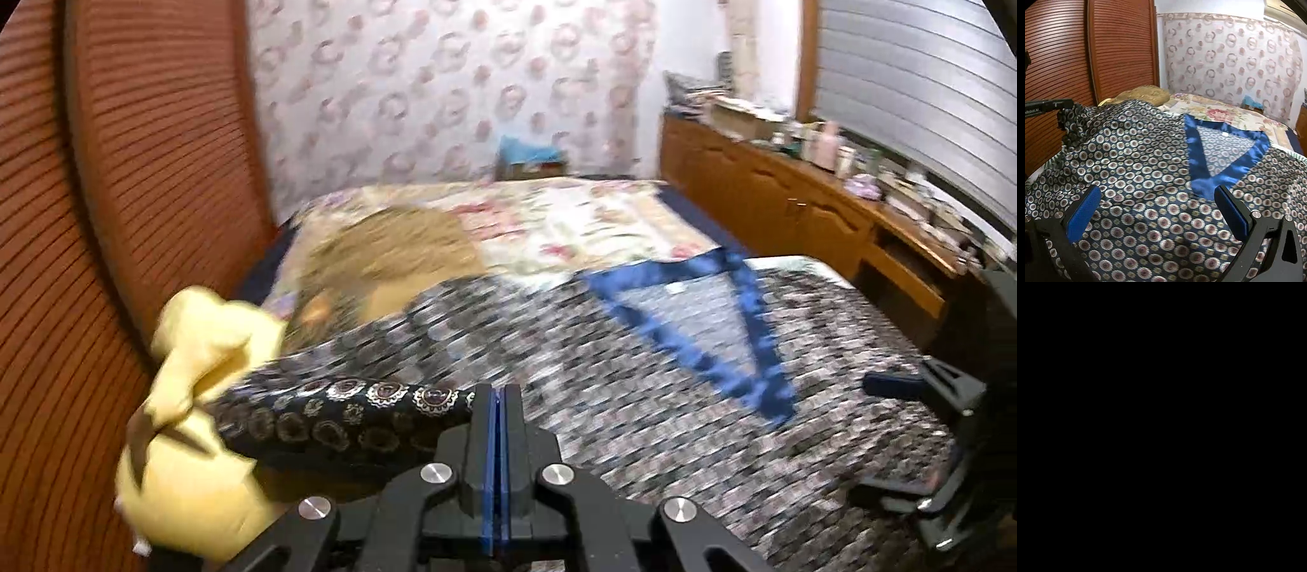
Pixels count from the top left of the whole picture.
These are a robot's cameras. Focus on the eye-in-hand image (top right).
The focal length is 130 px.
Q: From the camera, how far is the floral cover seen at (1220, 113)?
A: 1213 mm
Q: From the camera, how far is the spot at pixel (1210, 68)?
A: 1832 mm
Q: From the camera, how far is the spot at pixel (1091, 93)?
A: 750 mm
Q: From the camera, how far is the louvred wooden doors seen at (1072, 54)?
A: 523 mm
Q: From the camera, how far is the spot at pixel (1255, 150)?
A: 331 mm
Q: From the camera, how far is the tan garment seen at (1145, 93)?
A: 536 mm
